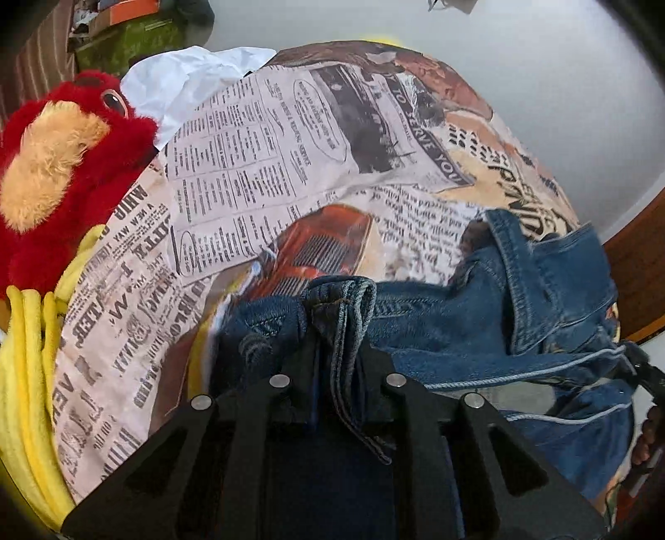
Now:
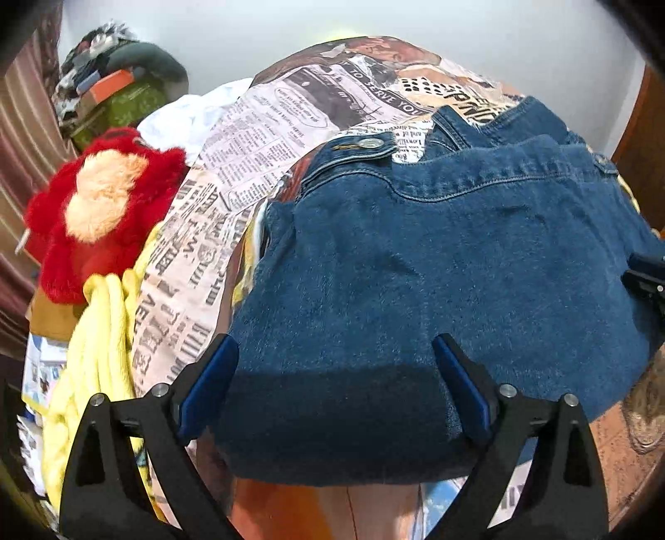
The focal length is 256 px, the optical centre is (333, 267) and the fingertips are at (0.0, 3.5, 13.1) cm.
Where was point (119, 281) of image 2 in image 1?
[37, 312]
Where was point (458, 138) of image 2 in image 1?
[514, 271]
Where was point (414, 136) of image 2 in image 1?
[452, 226]
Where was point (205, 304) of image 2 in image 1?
[133, 404]
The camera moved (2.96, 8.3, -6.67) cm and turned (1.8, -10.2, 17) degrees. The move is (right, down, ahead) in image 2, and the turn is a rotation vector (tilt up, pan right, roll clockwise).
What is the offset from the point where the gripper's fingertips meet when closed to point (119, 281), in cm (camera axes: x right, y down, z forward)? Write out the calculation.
Match in image 1: (37, 312)
Lens distortion: too large to triangulate
Depth by eye: about 18.5 cm
Right of the camera: about -21.0 cm
Down from the camera: about 1.4 cm
From the fingertips = (right, down, depth) - fingertips = (-21.0, 1.4, 18.5) - (0.0, 3.5, 13.1) = (-21.0, -2.1, 5.4) cm
Between the fingers? no
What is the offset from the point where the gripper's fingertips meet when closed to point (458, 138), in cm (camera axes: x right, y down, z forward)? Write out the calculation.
Match in image 1: (514, 271)
Lens distortion: noticeable, but triangulation still works here
Without the rotation = (514, 271) rotated by (-1.8, 10.2, -17) degrees = (585, 211)
Disparity in x = 585 - 458 = 127 px
Pixels from centre = 585 - 333 = 252 px
Depth = (focal length * move right - pixels from centre * move ahead) / disparity = (256 * 2.96 - 252 * (-6.67)) / 127 = (757.76 - (-1680.84)) / 127 = 2438.6 / 127 = 19.2 cm
Right of the camera: about 11.4 cm
Down from the camera: about -11.8 cm
From the fingertips = (right, down, depth) - fingertips = (11.4, -11.8, 19.2) - (0.0, 3.5, 13.1) = (11.4, -15.3, 6.1) cm
Between the fingers? no
